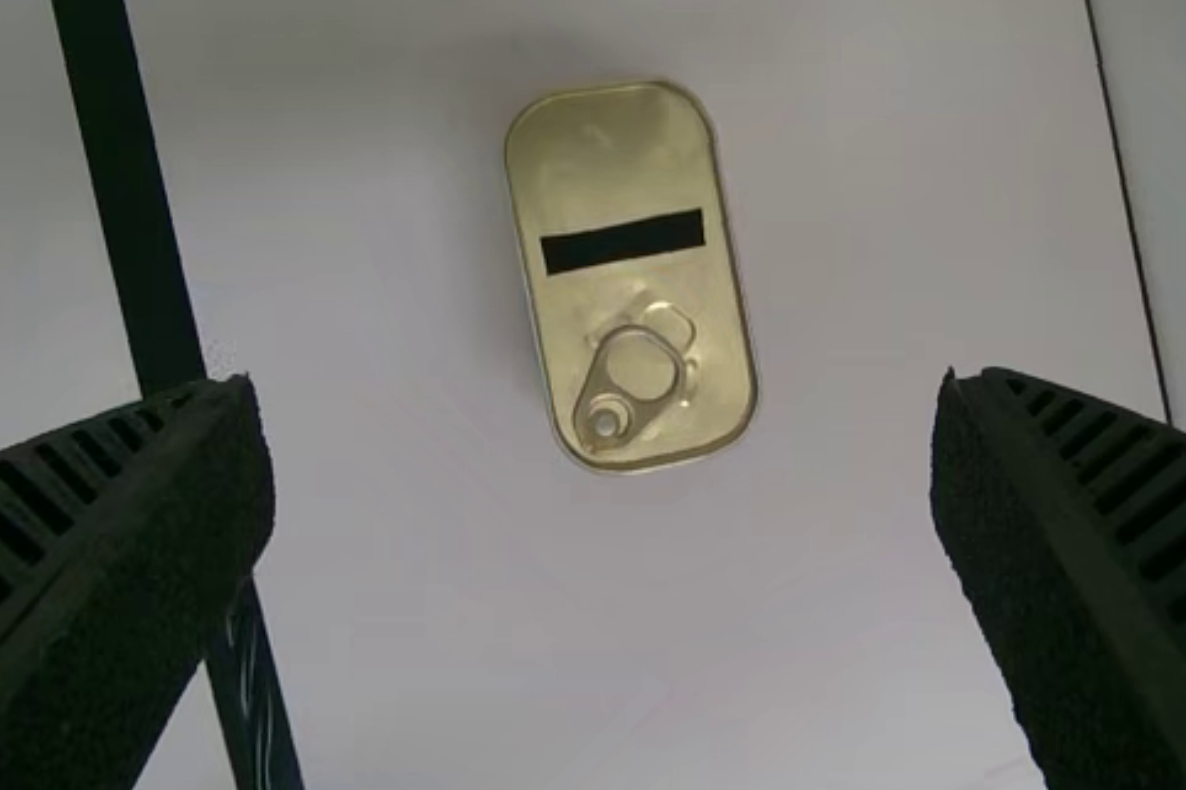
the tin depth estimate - 25.2 cm
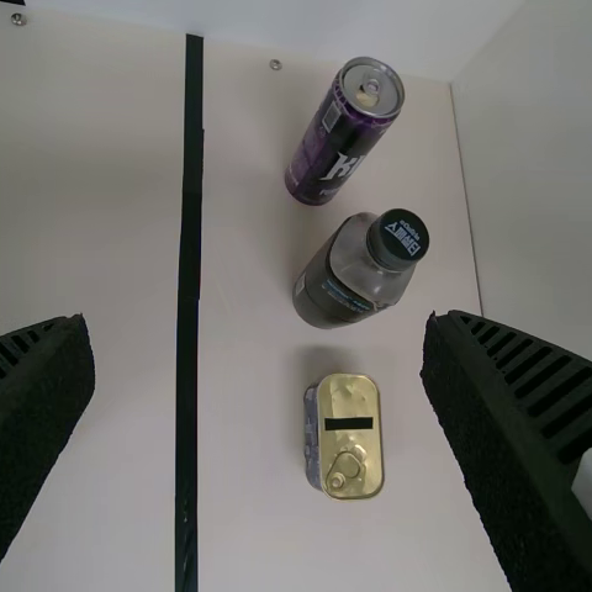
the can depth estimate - 39.8 cm
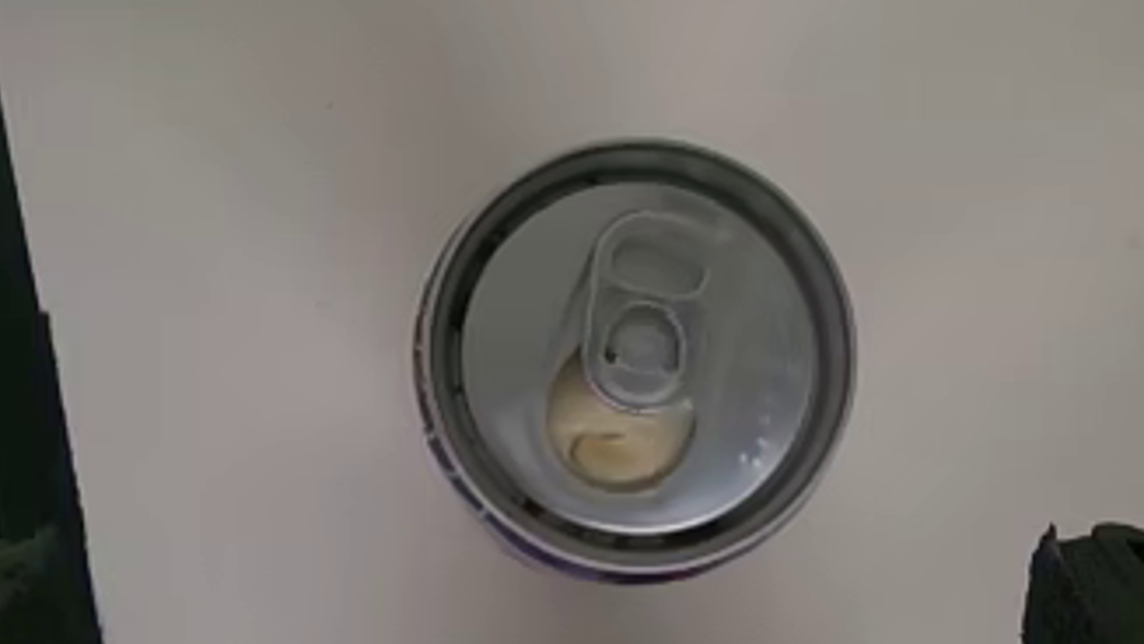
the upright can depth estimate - 17.3 cm
